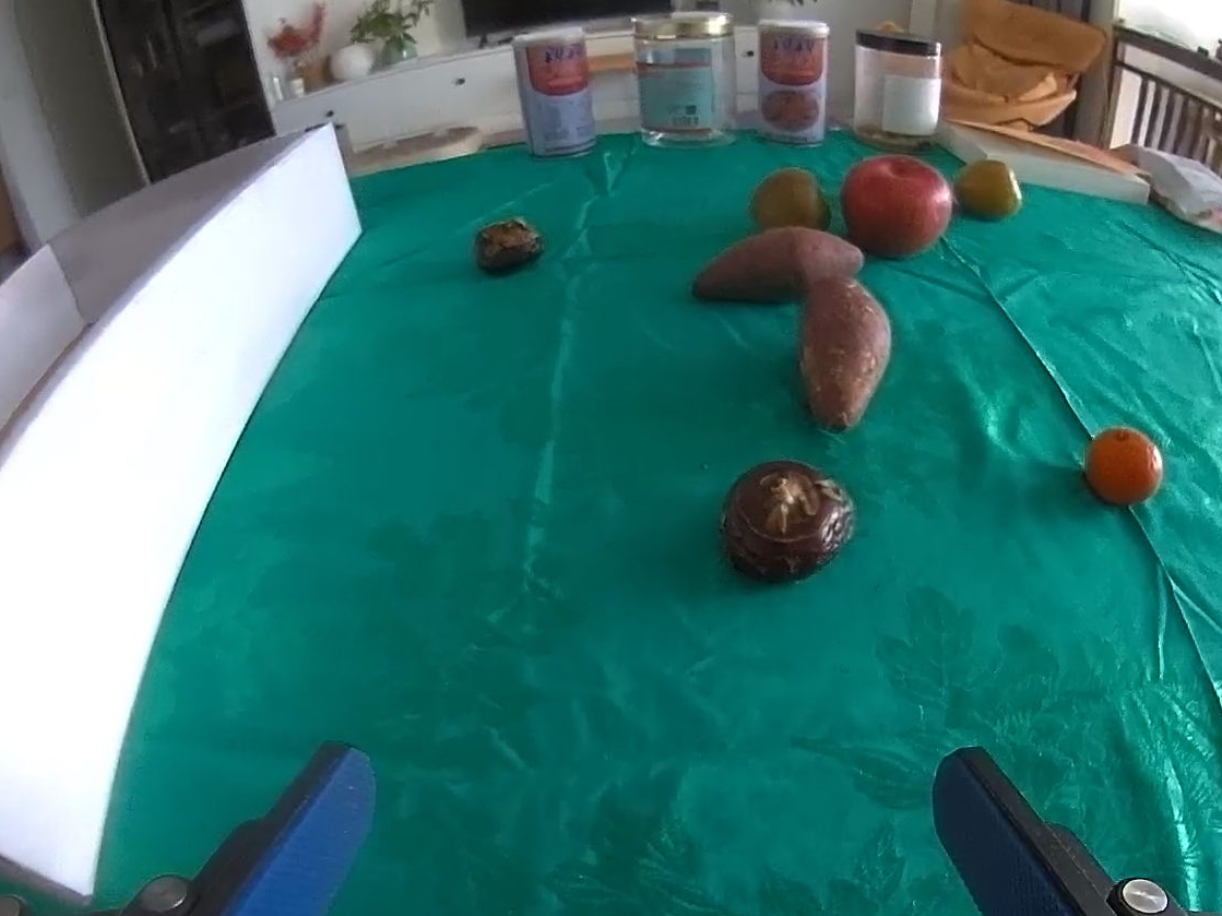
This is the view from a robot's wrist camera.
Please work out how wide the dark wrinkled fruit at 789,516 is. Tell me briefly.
About 3.9 cm across.
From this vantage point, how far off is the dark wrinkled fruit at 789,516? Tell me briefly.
20.3 cm from the camera.
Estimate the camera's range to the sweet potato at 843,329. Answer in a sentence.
Its depth is about 24.9 cm.
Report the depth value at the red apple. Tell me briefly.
32.6 cm or so.
